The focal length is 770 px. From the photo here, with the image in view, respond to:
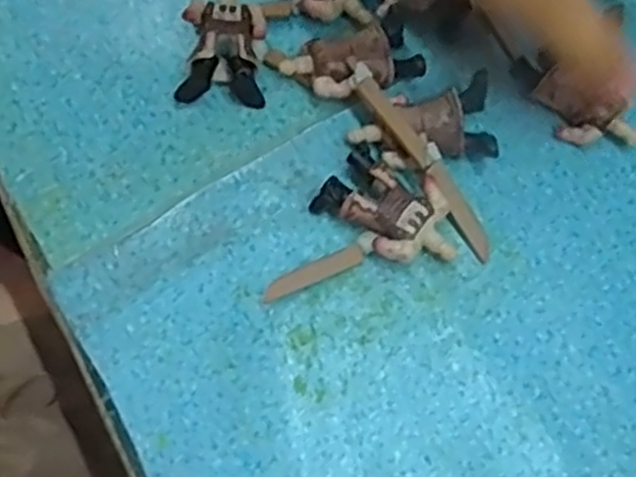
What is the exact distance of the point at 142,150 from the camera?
33.6 centimetres

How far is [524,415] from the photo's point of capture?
295mm

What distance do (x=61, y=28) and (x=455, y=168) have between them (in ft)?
0.641

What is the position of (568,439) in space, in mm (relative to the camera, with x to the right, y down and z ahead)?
(96, 77, 292)

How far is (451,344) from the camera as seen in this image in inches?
12.02

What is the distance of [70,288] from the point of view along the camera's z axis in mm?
311

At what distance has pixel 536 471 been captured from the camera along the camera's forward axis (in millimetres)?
288

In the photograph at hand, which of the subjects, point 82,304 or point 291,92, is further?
point 291,92

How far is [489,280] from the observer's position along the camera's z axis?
1.036 feet

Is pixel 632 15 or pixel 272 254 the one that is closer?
pixel 272 254

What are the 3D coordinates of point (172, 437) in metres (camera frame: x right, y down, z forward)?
(-0.055, 0.075, 0.291)

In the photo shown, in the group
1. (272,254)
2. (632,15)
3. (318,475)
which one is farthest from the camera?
(632,15)

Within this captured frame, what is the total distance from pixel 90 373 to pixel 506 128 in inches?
8.06

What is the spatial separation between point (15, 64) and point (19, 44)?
0.036 feet

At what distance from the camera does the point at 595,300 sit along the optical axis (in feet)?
1.025

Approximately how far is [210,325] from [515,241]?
0.132m

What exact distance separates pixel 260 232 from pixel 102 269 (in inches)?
2.60

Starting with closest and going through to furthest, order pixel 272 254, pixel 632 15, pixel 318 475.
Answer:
pixel 318 475, pixel 272 254, pixel 632 15

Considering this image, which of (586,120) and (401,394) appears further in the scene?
(586,120)

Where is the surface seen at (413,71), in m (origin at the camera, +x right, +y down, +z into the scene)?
(0.042, -0.074, 0.337)

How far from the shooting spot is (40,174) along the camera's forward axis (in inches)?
13.00

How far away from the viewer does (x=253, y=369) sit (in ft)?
0.986

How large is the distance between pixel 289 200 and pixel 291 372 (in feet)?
0.241
